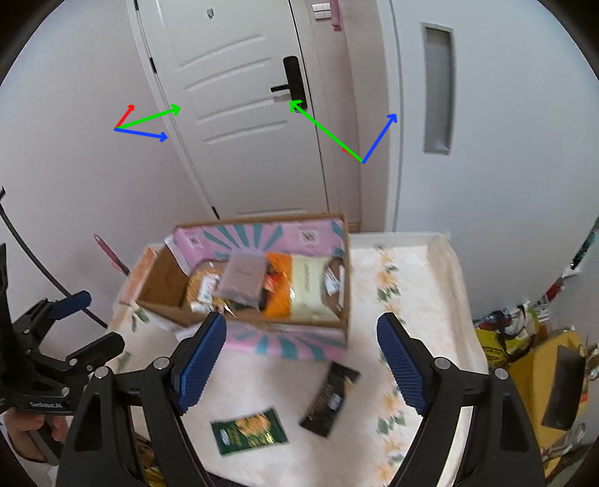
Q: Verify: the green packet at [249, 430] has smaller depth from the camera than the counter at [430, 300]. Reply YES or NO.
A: YES
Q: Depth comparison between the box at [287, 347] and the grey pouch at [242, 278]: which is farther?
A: the grey pouch
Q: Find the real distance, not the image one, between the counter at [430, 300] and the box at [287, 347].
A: 22.6 centimetres
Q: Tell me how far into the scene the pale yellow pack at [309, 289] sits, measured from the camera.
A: 30.1 centimetres
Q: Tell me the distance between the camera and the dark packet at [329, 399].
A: 24.4 centimetres
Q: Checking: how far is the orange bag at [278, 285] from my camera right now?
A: 31.5 centimetres
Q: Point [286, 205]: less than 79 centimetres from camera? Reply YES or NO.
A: NO
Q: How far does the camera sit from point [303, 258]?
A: 33.8 centimetres
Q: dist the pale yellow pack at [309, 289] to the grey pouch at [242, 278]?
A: 11.3 centimetres
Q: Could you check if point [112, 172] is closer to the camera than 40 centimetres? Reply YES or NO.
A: NO
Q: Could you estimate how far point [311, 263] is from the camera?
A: 32.8 centimetres
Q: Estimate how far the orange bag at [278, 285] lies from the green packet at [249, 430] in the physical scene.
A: 20.5 centimetres
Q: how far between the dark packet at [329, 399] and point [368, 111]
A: 55.9 centimetres
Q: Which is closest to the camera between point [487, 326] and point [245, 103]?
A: point [487, 326]
